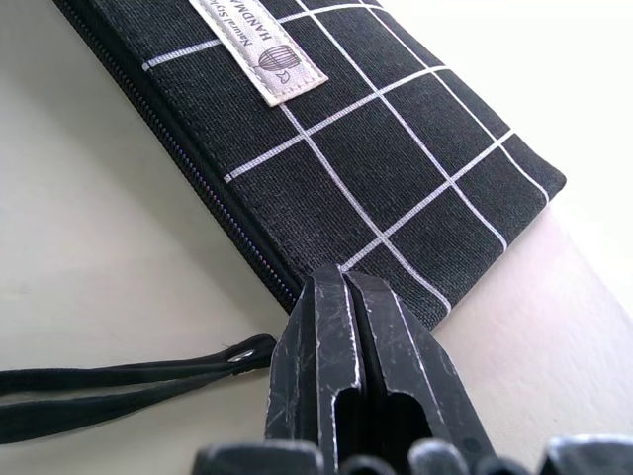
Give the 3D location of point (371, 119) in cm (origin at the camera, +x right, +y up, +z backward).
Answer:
(2.1, 4.1, -13.6)

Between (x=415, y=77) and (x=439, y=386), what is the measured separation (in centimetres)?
12.8

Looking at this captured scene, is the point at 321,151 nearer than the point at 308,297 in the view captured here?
No

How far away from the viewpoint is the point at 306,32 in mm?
142

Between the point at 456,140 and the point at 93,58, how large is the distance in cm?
13.4

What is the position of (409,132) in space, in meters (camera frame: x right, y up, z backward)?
(0.036, 0.038, -0.140)

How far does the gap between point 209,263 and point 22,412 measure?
55 millimetres

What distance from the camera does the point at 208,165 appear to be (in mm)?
112

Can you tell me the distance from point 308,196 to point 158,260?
4.7cm

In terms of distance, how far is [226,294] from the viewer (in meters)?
0.114

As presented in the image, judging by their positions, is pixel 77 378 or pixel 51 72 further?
pixel 51 72

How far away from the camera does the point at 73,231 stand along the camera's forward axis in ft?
0.357

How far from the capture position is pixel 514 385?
129mm

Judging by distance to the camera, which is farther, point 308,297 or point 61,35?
point 61,35

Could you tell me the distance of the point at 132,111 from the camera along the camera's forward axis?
0.131 meters

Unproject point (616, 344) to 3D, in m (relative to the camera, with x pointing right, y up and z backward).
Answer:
(0.116, -0.041, -0.146)

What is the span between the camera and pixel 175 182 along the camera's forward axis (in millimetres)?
125

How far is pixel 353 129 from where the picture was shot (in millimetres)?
131

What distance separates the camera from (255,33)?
0.432ft

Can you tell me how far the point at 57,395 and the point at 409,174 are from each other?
0.385 ft

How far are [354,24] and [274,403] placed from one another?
0.487 feet
